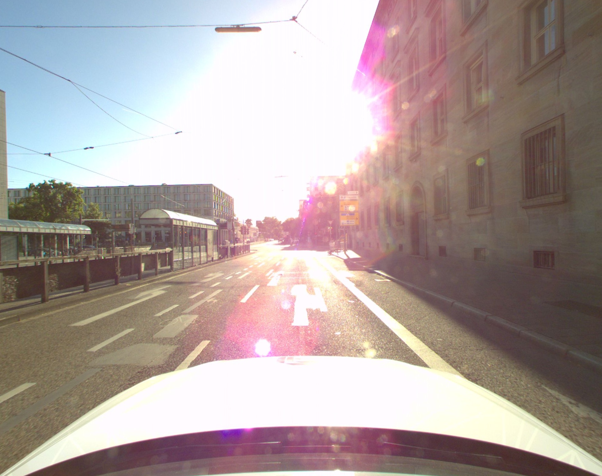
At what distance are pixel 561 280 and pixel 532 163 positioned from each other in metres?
3.72

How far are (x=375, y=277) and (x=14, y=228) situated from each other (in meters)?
20.2

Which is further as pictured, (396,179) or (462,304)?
(396,179)

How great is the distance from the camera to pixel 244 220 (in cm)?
4312

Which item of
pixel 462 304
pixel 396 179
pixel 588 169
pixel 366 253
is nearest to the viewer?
pixel 462 304

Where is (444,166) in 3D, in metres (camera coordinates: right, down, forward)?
(7.31, -3.62, 15.87)

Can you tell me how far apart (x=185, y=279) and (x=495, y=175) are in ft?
41.6

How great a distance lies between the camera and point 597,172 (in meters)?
7.82

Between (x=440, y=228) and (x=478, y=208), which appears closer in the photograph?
(x=478, y=208)

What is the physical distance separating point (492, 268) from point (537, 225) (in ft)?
8.84

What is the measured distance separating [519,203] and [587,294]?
4593mm

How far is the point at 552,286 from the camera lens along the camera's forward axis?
7856mm

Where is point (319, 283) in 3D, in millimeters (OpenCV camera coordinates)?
(635, 1550, 10682)

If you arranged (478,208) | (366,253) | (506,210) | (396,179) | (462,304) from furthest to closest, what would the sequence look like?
(366,253), (396,179), (478,208), (506,210), (462,304)

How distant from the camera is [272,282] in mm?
10998

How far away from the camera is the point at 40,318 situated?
20.4 feet

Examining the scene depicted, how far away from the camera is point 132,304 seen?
7.40 meters

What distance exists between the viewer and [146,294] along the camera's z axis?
28.9 feet

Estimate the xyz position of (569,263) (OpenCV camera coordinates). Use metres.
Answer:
(7.47, 0.69, 8.69)

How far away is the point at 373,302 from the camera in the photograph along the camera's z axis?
737 centimetres

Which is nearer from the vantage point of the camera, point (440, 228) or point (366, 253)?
point (440, 228)

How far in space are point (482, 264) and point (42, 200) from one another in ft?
279

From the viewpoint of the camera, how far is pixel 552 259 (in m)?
9.41
